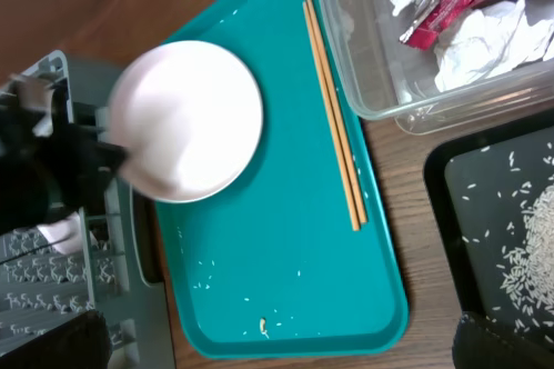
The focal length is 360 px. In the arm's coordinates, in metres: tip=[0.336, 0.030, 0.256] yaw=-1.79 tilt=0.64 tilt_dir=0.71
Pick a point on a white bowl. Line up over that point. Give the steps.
White bowl: at (185, 99)
Going straight down, the gripper lands at: (434, 222)
Error right in the image ≈ -0.281 m
Error up in the image ≈ 0.134 m
Image right, in the arm's axes = (cos(yaw), sin(yaw)) = (cos(-1.79), sin(-1.79)) = (-0.217, -0.976)
Image up, in the arm's axes = (-sin(yaw), cos(yaw)) = (0.976, -0.217)
Move = error right · image right + error up · image up = -0.281 · (-0.217, -0.976) + 0.134 · (0.976, -0.217) = (0.192, 0.245) m
Goal = tip + move = (0.336, 0.030) + (0.192, 0.245) = (0.528, 0.275) m
Length of the move = √(0.192² + 0.245²) = 0.311 m
Lined up to begin with (within 0.02 m)? 0.311 ≥ 0.02, so no
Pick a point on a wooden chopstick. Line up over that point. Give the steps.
Wooden chopstick: at (309, 20)
Going straight down, the gripper lands at: (434, 222)
Error right in the image ≈ -0.124 m
Error up in the image ≈ 0.201 m
Image right, in the arm's axes = (cos(yaw), sin(yaw)) = (cos(-1.79), sin(-1.79)) = (-0.217, -0.976)
Image up, in the arm's axes = (-sin(yaw), cos(yaw)) = (0.976, -0.217)
Move = error right · image right + error up · image up = -0.124 · (-0.217, -0.976) + 0.201 · (0.976, -0.217) = (0.223, 0.077) m
Goal = tip + move = (0.336, 0.030) + (0.223, 0.077) = (0.559, 0.107) m
Length of the move = √(0.223² + 0.077²) = 0.236 m
Lined up to begin with (within 0.02 m)? 0.236 ≥ 0.02, so no
